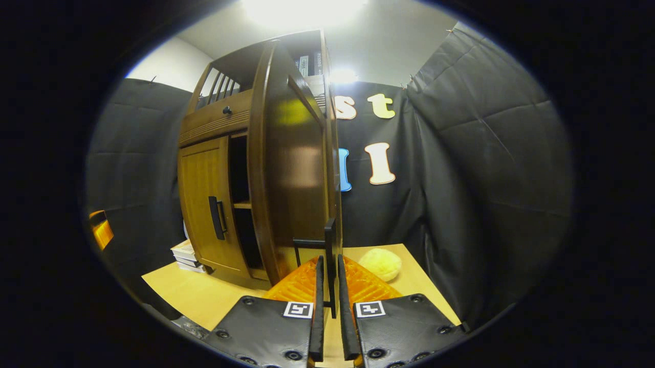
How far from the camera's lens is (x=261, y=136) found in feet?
0.370

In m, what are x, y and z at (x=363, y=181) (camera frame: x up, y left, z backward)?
(0.049, -0.230, -1.093)

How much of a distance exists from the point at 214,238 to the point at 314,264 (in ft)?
1.592

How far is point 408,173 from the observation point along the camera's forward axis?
3.507ft

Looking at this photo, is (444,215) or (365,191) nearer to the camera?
(444,215)

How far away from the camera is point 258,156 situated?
11.4cm

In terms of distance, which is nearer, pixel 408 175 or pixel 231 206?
pixel 231 206

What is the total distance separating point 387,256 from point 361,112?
109.5 cm

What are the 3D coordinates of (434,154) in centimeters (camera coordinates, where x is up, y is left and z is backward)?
(22.2, -61.2, -80.6)

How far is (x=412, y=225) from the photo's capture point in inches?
39.23

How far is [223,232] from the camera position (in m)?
0.390

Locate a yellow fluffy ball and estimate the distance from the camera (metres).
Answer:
[380,263], 0.500 metres

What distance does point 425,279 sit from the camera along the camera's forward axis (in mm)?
446

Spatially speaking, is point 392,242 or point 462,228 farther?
point 392,242

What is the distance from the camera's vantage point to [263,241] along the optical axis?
119 millimetres

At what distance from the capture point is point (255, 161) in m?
0.114

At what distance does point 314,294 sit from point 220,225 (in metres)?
0.421

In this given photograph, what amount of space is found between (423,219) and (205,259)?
117.6 centimetres
